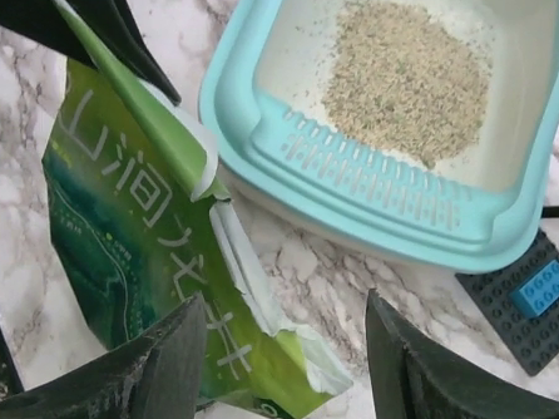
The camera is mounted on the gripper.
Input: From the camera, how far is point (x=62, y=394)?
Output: 3.1 inches
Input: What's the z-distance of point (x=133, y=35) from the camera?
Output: 8.1 inches
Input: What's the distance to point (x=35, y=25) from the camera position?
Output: 6.7 inches
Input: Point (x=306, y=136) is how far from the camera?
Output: 16.3 inches
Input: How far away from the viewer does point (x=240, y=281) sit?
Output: 8.9 inches
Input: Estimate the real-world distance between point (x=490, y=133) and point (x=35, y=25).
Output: 20.8 inches
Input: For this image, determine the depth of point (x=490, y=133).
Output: 22.8 inches
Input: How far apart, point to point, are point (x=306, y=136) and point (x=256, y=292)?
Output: 8.4 inches
